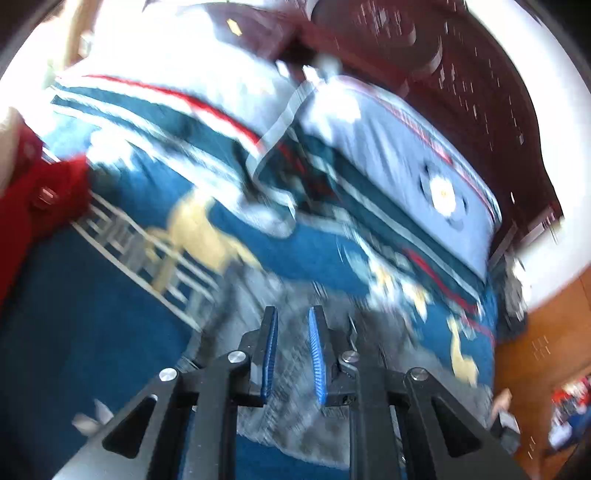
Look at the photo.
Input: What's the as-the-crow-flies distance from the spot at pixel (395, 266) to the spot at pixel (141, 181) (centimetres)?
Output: ~46 cm
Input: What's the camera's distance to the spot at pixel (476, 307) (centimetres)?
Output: ~44 cm
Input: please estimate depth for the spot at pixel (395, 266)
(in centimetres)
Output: ~41 cm
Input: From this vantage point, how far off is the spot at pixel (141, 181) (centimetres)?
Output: ~27 cm
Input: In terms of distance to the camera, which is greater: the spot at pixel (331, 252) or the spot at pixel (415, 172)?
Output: The spot at pixel (415, 172)
